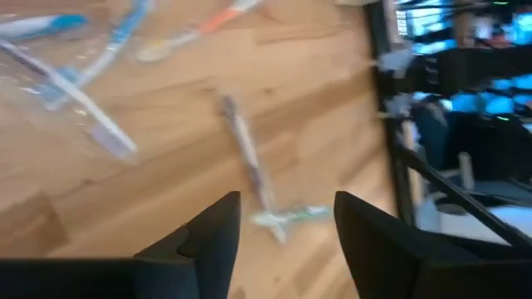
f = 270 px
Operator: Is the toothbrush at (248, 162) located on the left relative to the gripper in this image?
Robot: Yes
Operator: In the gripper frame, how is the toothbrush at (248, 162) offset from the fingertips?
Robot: Left 0.033 m / down 0.058 m / forward 0.182 m
